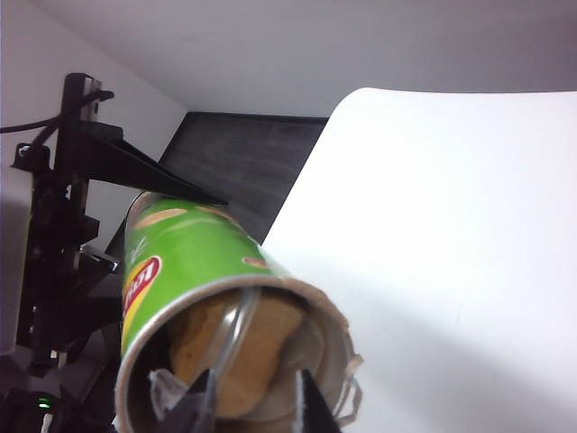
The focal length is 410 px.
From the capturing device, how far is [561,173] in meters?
0.35

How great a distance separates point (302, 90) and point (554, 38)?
41.92 inches

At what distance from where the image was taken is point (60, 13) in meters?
2.41

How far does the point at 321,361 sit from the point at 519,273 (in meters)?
0.27

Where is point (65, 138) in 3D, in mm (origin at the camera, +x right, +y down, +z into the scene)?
(-122, -41, 221)

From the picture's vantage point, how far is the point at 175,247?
0.504 ft

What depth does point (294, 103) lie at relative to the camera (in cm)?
193.7

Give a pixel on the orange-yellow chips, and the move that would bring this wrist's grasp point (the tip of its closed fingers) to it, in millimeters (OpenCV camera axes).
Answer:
(253, 353), offset (-3, 5, 31)

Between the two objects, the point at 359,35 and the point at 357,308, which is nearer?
the point at 357,308

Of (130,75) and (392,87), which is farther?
(130,75)

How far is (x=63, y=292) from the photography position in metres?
0.24

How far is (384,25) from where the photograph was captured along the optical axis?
3.425 feet

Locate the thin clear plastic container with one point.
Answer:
(236, 329)

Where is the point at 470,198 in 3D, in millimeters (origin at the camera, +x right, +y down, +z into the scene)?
(175, -16, 408)

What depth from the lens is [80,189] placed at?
23.8cm

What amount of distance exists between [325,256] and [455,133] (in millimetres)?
211

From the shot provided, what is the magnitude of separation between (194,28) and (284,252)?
143.6cm

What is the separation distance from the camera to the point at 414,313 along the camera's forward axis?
39.4cm
